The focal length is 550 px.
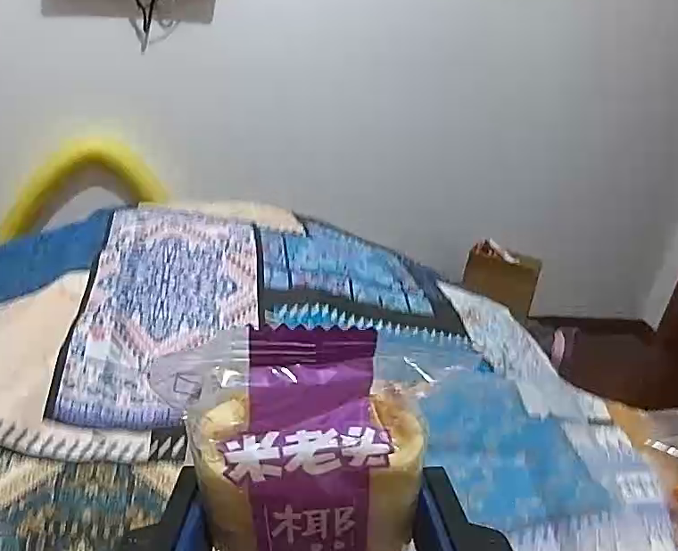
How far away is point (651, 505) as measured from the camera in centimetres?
36.8

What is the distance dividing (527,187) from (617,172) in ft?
1.277

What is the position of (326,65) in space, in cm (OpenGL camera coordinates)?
(-2.8, 52.4, -129.7)

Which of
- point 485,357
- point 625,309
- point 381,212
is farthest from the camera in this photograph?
point 625,309

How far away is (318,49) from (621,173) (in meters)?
1.120

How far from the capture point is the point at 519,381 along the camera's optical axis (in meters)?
0.500

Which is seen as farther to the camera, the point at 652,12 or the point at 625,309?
the point at 625,309

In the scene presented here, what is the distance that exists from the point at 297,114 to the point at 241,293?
3.036ft

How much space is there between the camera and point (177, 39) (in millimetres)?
1167

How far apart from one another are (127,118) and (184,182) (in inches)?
8.70

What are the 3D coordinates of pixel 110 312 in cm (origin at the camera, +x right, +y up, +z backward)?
(-19.4, -2.8, -43.9)

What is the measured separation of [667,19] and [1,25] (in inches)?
76.89

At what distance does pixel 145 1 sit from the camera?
1.096 meters

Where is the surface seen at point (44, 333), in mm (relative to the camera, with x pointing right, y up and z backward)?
(-246, -43, -411)

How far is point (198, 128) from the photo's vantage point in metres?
1.280

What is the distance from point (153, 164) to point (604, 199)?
143.9cm

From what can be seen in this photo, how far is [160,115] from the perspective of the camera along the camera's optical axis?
1238mm

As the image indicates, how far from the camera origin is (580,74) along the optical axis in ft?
4.903

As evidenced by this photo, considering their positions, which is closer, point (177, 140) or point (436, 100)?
point (177, 140)

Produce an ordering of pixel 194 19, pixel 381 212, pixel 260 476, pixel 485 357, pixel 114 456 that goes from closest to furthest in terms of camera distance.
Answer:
pixel 260 476 → pixel 114 456 → pixel 485 357 → pixel 194 19 → pixel 381 212

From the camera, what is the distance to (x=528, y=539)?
0.325 meters

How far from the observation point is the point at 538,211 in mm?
1682

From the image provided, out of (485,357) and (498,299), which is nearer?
(485,357)
